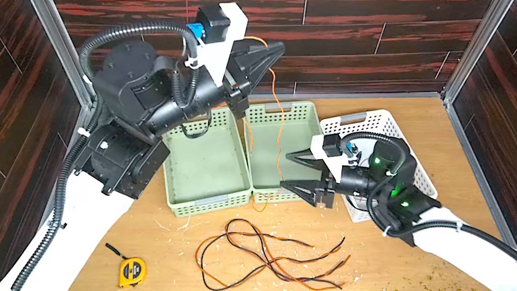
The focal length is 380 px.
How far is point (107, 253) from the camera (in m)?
0.904
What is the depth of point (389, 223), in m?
0.618
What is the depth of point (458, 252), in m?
0.530
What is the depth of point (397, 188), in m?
0.623
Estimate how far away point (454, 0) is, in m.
0.996
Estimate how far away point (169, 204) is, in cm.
89.2
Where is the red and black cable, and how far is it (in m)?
(295, 279), 0.857 m
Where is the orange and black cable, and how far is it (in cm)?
(223, 261), 89.4 cm
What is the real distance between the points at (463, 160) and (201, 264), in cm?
79.3
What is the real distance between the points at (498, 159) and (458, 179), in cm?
11.4
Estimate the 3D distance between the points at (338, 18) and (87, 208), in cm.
82.2
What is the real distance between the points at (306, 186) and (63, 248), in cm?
40.0
